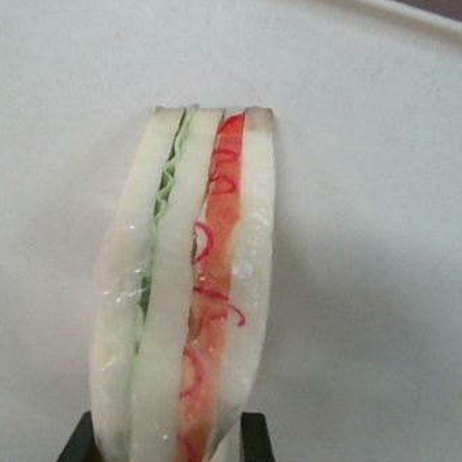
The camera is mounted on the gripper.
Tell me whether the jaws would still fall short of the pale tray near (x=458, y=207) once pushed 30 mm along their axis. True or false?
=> True.
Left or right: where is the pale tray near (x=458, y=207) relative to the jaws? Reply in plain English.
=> Compared with the jaws, the pale tray near (x=458, y=207) is off to the right.
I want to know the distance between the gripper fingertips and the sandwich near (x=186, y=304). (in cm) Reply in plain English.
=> The sandwich near (x=186, y=304) sits 5.0 cm from the gripper's fingertips.
